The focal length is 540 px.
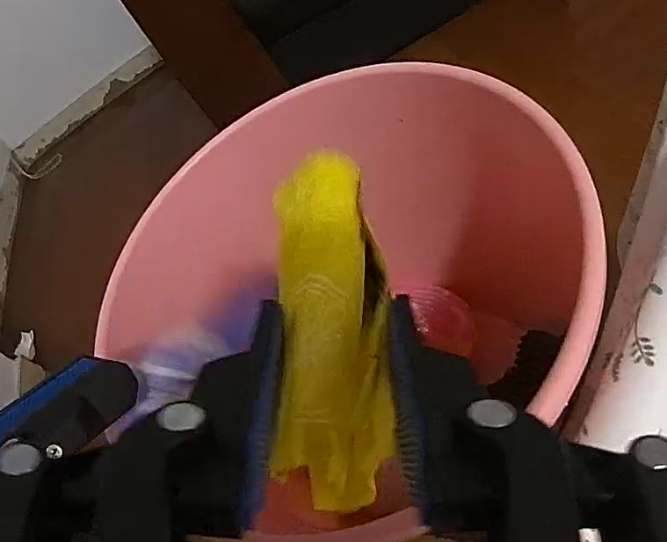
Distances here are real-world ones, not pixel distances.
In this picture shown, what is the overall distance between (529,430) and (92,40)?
181.5cm

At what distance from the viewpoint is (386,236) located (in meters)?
0.339

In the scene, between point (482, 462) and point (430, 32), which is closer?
point (482, 462)

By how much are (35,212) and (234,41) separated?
37.88 inches

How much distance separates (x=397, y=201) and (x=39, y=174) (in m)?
1.717

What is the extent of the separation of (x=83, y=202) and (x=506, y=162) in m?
1.386

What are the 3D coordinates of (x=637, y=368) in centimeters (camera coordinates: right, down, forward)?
(10.1, 3.6, 15.9)

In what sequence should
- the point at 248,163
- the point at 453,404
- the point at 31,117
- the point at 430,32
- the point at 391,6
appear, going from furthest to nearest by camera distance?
the point at 31,117, the point at 430,32, the point at 391,6, the point at 248,163, the point at 453,404

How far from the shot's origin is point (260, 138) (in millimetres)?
280

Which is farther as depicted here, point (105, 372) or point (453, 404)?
point (105, 372)

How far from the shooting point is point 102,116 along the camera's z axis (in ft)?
5.393

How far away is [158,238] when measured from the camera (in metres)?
0.272

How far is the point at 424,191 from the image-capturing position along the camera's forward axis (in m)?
0.298

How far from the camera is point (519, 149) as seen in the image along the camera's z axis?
210 mm

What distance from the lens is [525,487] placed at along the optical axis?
0.068 meters

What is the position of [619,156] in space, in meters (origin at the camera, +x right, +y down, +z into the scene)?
(0.451, -0.165, 0.752)

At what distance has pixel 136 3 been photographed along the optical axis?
84.2cm

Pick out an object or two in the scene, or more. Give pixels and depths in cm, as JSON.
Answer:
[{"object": "yellow wrapper", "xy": [331, 286], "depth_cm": 12.4}]
